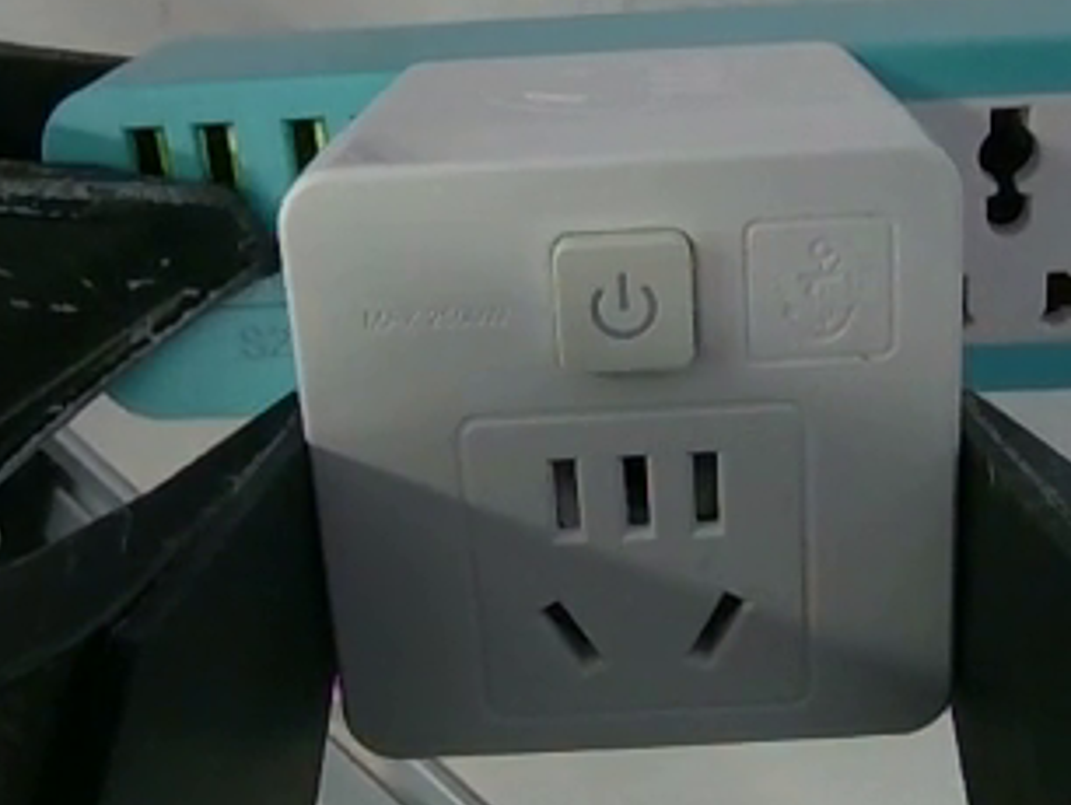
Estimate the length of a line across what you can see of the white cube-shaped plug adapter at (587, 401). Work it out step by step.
Actual size ≈ 5.7 cm
Opposite edges: (304, 416), (958, 383)
Apparent size = √((958 − 304)² + (416 − 383)²) = 655 px
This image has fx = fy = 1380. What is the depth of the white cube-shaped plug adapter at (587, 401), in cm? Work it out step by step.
Depth = focal length × actual size / apparent size = 1380 × 5.7 / 655 = 12.0 cm
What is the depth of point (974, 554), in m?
0.123
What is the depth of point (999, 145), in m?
0.174
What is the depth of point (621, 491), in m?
0.121
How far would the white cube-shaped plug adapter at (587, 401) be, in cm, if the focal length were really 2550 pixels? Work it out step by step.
Depth = focal length × actual size / apparent size = 2550 × 5.7 / 655 = 22.2 cm
